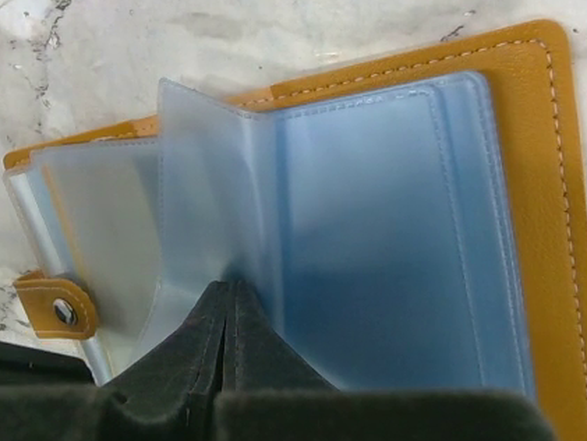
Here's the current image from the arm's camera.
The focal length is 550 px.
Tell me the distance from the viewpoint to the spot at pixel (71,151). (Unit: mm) 155
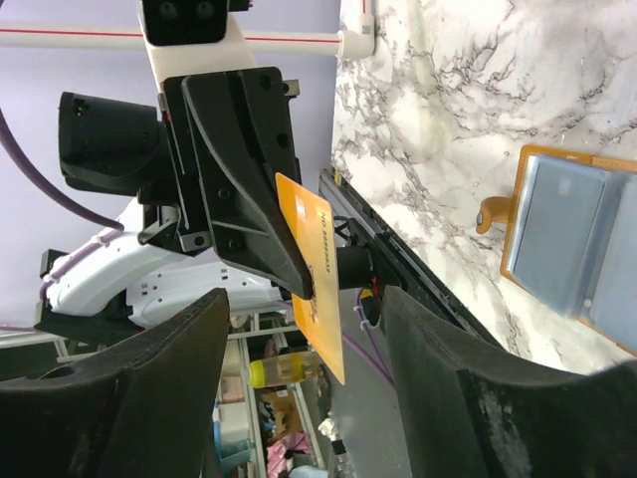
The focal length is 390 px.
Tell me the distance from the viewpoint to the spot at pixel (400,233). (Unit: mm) 493
